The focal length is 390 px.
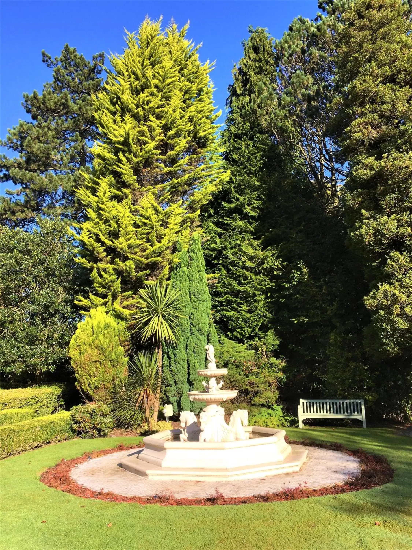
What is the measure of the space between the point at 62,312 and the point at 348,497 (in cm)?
1225

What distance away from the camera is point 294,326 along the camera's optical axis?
15992 millimetres

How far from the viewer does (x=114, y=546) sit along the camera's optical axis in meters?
4.39

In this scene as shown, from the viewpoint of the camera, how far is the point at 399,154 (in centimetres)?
1191

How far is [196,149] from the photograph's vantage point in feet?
58.9

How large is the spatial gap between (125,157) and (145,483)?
12634 mm

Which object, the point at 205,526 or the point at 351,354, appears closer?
the point at 205,526

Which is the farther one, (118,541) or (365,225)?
(365,225)

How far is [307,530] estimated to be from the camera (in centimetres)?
459

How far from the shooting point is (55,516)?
543cm

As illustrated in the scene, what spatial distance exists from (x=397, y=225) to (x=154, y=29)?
43.6ft

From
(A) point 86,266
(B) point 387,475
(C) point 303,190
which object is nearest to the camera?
(B) point 387,475

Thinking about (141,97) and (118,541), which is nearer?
(118,541)

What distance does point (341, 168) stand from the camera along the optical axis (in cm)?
1897

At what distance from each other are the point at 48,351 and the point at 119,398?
3.36 metres

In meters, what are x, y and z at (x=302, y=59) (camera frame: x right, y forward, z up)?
(4.71, 19.08, 10.50)

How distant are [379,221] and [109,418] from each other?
10.3m

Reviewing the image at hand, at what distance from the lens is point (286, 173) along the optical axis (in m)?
18.2

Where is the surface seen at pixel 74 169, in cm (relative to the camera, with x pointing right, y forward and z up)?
(-752, 2231, 603)

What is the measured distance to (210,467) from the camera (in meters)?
7.26

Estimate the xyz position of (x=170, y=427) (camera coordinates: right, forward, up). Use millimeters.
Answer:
(-1134, 12453, -4864)

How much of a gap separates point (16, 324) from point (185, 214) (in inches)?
317

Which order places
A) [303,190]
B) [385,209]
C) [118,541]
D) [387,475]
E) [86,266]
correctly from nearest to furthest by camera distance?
[118,541], [387,475], [385,209], [86,266], [303,190]
